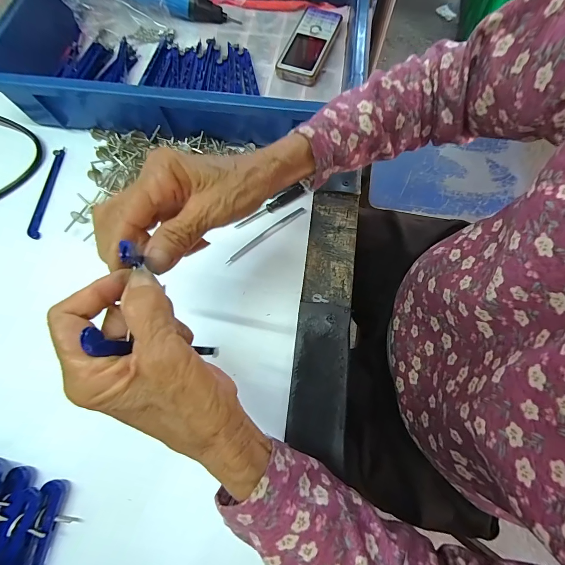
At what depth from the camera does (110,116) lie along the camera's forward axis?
1.293 ft

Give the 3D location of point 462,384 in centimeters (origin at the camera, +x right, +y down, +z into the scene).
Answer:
(14.1, 8.0, 24.0)

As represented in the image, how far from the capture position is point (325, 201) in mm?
365

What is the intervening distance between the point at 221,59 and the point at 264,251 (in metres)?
0.296

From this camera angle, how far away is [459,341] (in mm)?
263

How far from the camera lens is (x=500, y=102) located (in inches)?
8.52

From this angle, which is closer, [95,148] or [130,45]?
[95,148]

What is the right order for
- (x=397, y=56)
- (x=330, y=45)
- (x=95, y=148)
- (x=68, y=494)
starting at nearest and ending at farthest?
(x=68, y=494) → (x=95, y=148) → (x=330, y=45) → (x=397, y=56)

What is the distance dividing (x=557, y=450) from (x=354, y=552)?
0.403 ft

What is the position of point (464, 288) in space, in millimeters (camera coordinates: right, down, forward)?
(144, 5, 243)

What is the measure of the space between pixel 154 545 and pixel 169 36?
2.060 feet

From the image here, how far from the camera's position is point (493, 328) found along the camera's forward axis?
0.228m

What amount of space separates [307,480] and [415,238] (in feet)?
1.080

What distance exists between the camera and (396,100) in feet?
0.812

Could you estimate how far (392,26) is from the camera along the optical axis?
1.535 m

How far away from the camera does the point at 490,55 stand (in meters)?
0.214

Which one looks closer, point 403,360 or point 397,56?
point 403,360

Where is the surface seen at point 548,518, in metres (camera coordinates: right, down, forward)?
(0.141, 0.125, 0.162)

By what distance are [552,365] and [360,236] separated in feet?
0.878

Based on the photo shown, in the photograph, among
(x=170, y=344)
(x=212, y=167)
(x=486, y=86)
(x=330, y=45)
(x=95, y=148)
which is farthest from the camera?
(x=330, y=45)

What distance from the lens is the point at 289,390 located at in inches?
10.92

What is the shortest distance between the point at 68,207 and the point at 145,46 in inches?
11.07

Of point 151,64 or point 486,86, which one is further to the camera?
point 151,64
